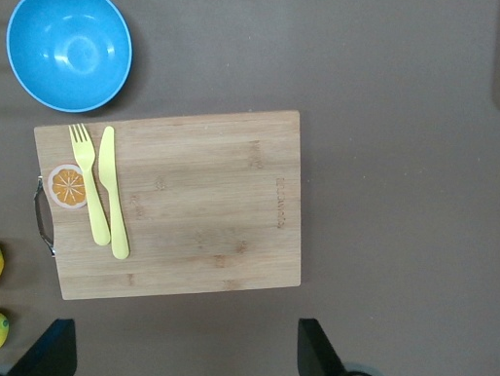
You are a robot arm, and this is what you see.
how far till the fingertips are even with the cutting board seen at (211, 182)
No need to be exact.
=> 0.32m ahead.
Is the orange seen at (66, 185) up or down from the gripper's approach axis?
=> It's up.
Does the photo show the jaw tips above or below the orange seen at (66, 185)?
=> In the photo, the jaw tips are below the orange seen at (66, 185).
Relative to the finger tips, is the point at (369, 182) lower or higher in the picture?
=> The point at (369, 182) is higher in the picture.
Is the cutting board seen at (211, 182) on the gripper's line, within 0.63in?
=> nope
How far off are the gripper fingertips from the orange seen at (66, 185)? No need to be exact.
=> 0.36m away.
